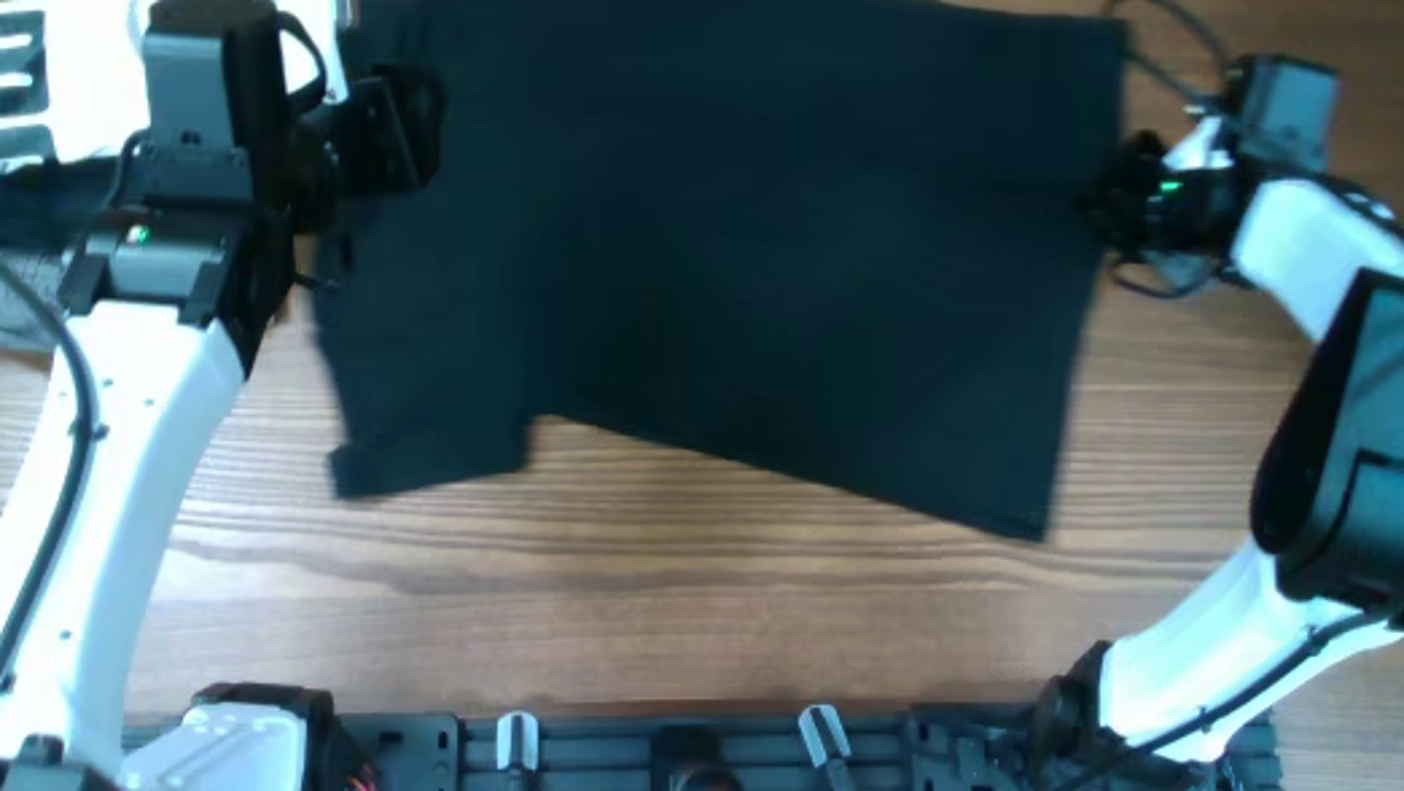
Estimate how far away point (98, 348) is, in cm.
48.8
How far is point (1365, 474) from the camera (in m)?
0.48
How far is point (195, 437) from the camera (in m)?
0.50
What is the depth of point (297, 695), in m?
0.70
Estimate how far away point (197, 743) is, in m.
0.59
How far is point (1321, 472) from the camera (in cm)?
48.4
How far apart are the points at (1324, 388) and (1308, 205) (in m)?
0.17
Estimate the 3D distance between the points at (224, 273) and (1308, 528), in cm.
45.0
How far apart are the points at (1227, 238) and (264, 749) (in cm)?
59.9
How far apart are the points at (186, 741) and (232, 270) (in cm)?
24.4
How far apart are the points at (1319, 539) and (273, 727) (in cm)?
50.9
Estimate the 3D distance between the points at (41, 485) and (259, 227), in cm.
14.7
